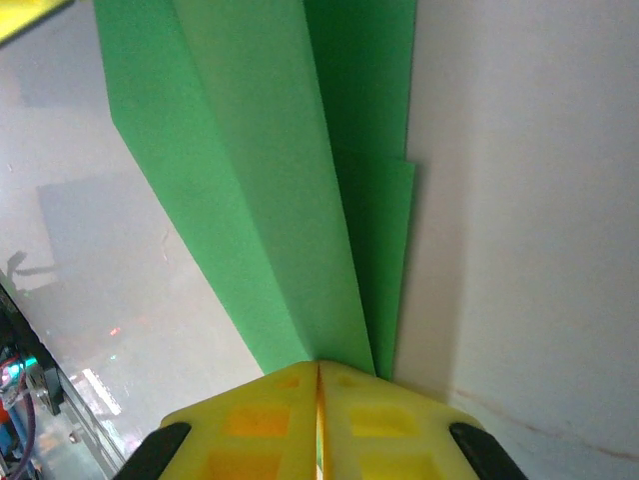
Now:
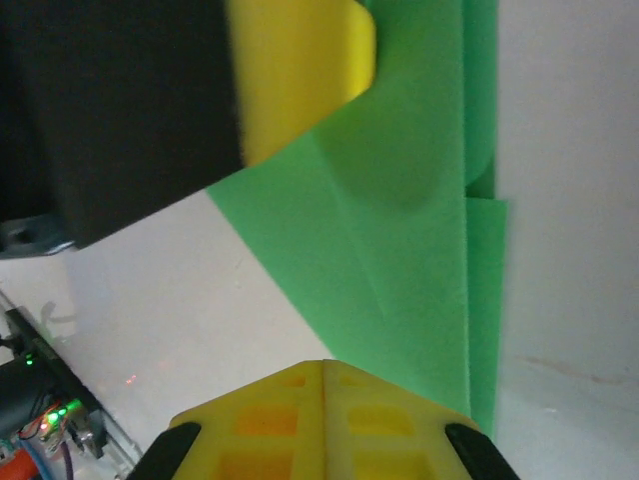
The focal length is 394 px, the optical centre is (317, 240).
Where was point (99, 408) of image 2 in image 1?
[55, 367]
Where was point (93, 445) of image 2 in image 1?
[49, 402]
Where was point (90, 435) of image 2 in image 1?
[46, 392]
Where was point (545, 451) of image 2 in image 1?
out of view
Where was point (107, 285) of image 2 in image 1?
[61, 244]
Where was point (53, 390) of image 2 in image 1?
[12, 343]
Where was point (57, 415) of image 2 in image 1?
[17, 370]
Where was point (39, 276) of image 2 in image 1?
[3, 226]
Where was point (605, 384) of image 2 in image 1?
[540, 435]
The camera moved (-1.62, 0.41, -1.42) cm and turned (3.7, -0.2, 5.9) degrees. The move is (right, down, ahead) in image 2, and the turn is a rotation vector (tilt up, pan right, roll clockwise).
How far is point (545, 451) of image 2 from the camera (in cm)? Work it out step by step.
Match in image 1: out of view, so can't triangulate
Depth by eye ≈ 8.9 cm
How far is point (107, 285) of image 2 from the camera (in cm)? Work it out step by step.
Match in image 1: (61, 244)
Lens distortion: small
Corrected for the turn = (61, 244) rotated by (-3.7, 0.2, -5.9) degrees = (65, 296)
Parallax in x = 65 − 107 = -42 px
Pixels from centre = 65 − 317 = -252 px
Depth = (focal length × move right − pixels from centre × move ahead) ÷ parallax = (394 × (-1.62) − (-252) × (-1.42)) ÷ (-42) = (-638.28 − 357.84) ÷ (-42) = -996.12 ÷ (-42) = 23.7 cm
